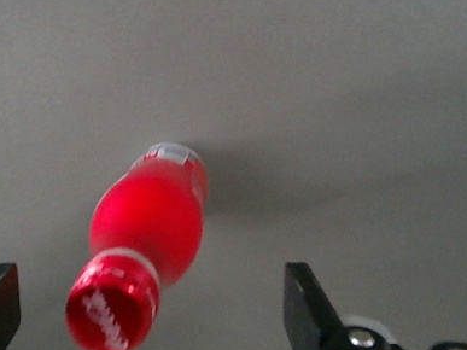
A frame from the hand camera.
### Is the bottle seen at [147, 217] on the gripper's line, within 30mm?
Yep.

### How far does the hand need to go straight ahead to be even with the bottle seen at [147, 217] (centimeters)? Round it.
~2cm.

